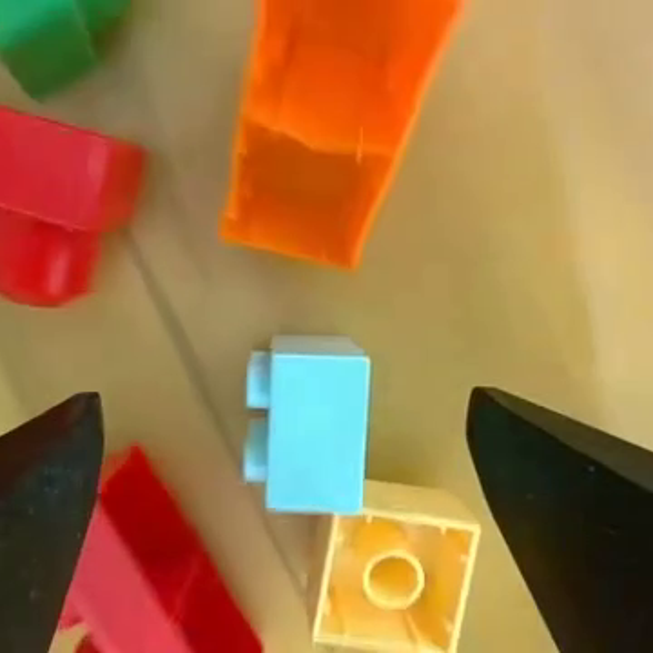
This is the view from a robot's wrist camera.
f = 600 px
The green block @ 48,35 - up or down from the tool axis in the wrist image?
up
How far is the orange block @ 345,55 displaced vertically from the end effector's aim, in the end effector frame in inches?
2.5 inches up
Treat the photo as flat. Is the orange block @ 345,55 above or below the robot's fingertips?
above
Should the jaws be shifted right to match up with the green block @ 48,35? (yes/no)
no
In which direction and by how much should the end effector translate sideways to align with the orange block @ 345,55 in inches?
0.3 inches right
